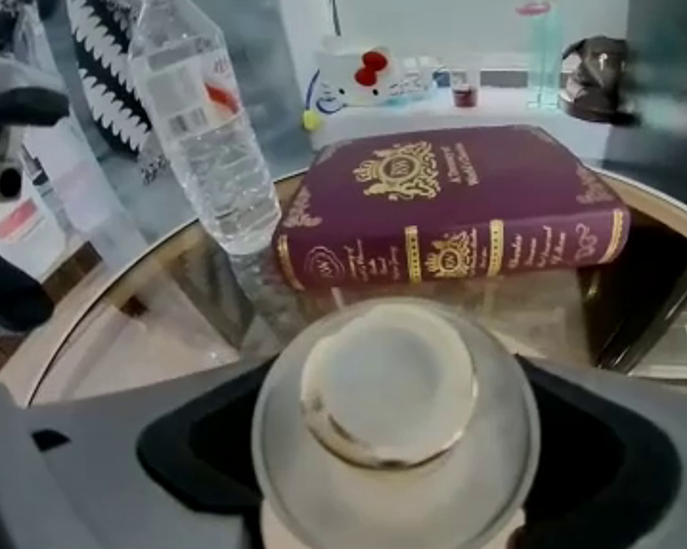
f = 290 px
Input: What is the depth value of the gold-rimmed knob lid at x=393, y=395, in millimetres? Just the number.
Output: 79
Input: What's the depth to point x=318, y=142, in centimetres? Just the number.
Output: 79.6
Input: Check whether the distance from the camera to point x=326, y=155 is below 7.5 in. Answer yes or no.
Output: No
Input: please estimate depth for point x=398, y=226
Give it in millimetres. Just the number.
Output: 157
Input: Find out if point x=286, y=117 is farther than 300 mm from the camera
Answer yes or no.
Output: Yes
